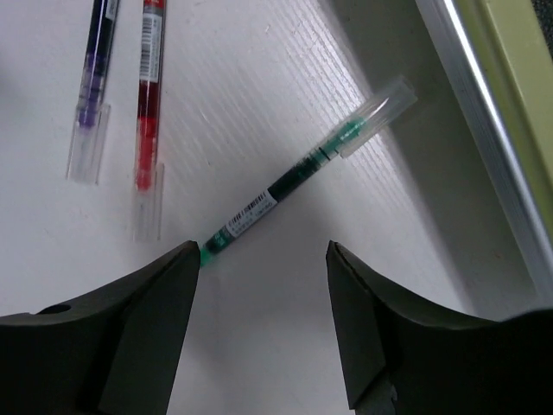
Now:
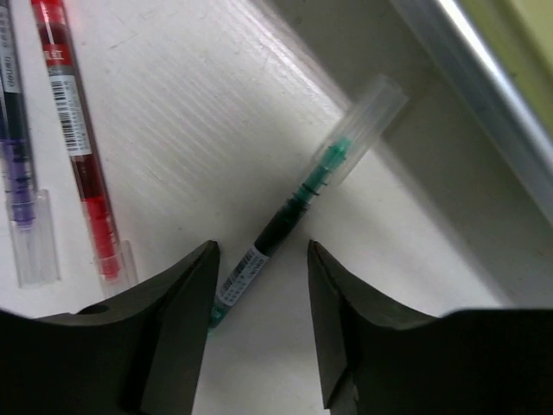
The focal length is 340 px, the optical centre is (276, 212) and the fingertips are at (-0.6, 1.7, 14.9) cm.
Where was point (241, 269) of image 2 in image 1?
[252, 207]
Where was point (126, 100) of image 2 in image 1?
[195, 48]
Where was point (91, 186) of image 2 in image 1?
[149, 108]
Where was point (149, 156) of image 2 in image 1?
[200, 97]
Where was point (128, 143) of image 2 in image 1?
[187, 81]
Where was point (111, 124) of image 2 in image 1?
[177, 63]
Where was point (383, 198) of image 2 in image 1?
[380, 177]
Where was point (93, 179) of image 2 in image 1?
[152, 103]
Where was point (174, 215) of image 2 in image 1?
[207, 151]
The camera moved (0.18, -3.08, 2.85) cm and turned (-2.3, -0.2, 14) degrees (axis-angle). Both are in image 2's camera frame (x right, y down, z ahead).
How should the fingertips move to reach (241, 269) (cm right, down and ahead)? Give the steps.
Match in image 1: (252, 207)
Lens distortion: small
Without the rotation = (252, 207) rotated by (2.3, 0.2, -14) degrees = (251, 199)
Parallax in y = 199 − 269 = -70 px
Pixels from centre = 199 − 212 = -13 px
Depth = (focal length × move down − pixels from centre × move ahead) ÷ parallax = (340 × (-3.08) − (-13) × 2.85) ÷ (-70) = (-1047.2 − (-37.05)) ÷ (-70) = -1010.15 ÷ (-70) = 14.4 cm
Right of the camera = (x − centre x) × depth ÷ focal length = (241 − 276) × 14.4 ÷ 340 = -1.5 cm
Down from the camera = (y − centre y) × depth ÷ focal length = (269 − 212) × 14.4 ÷ 340 = 2.4 cm
Offset = (right, down, depth) − fingertips = (-1.5, 2.4, 14.4) − (-0.6, 1.7, 14.9) = (-0.9, 0.7, -0.5) cm
Between the fingers? yes
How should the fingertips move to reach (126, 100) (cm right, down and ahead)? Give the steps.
Match in image 1: (195, 48)
Lens distortion: small
Without the rotation = (195, 48) rotated by (2.3, 0.2, -14) degrees = (155, 56)
Parallax in y = 56 − 100 = -44 px
Pixels from centre = 56 − 212 = -156 px
Depth = (focal length × move down − pixels from centre × move ahead) ÷ parallax = (340 × (-3.08) − (-156) × 2.85) ÷ (-44) = (-1047.2 − (-444.6)) ÷ (-44) = -602.6 ÷ (-44) = 13.7 cm
Right of the camera = (x − centre x) × depth ÷ focal length = (126 − 276) × 13.7 ÷ 340 = -6.0 cm
Down from the camera = (y − centre y) × depth ÷ focal length = (100 − 212) × 13.7 ÷ 340 = -4.5 cm
Offset = (right, down, depth) − fingertips = (-6.0, -4.5, 13.7) − (-0.6, 1.7, 14.9) = (-5.4, -6.2, -1.2) cm
Between the fingers? no
